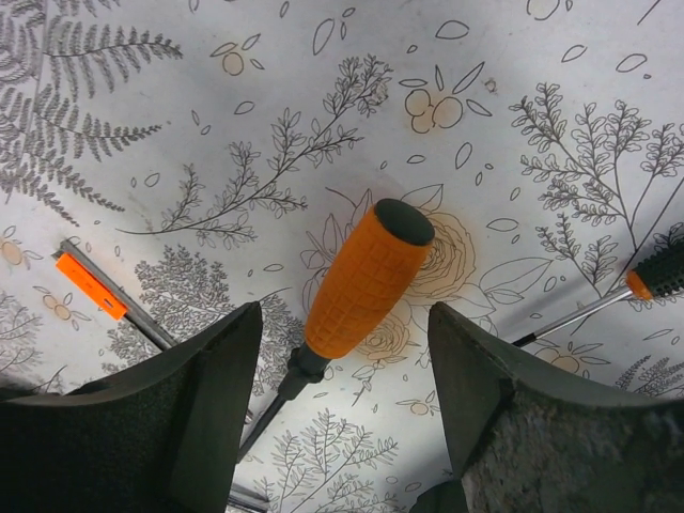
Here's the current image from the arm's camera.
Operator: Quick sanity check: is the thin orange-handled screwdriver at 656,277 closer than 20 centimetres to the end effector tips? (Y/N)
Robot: Y
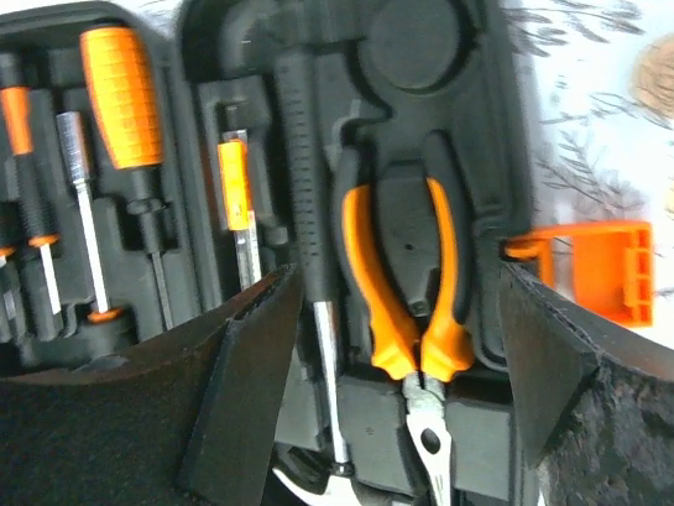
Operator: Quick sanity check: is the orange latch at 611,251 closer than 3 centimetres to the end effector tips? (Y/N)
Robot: N
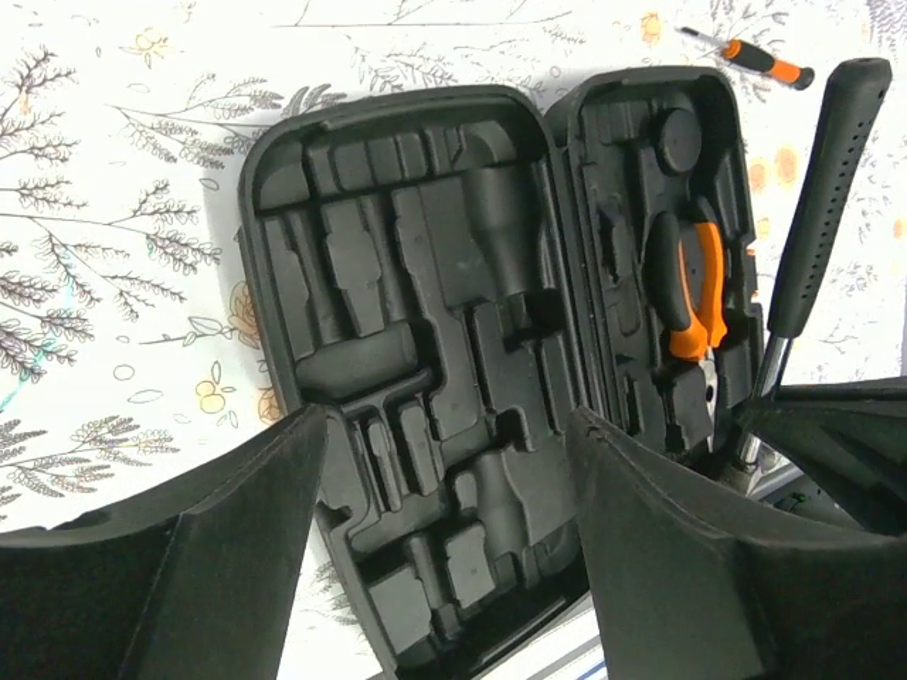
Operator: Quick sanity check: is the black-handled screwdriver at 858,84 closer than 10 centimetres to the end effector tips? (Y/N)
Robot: N
